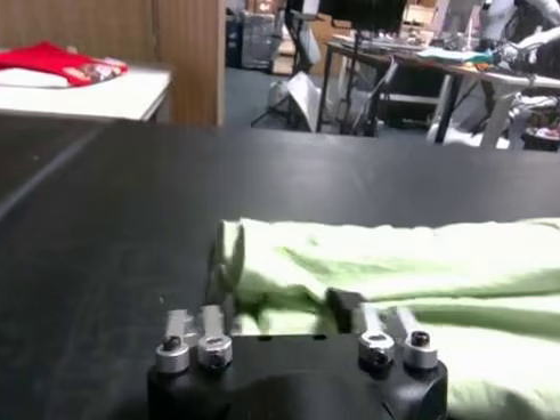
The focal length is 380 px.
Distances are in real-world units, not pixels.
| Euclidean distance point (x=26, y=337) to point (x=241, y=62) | 632.3 cm. |
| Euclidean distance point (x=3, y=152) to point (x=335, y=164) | 37.5 cm. |
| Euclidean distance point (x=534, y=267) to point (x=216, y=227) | 23.4 cm. |
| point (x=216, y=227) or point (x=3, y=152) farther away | Point (x=3, y=152). |
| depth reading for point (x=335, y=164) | 46.5 cm. |
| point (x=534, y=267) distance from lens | 25.9 cm. |
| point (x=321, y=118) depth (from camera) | 332.1 cm. |
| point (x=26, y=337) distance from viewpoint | 19.2 cm. |
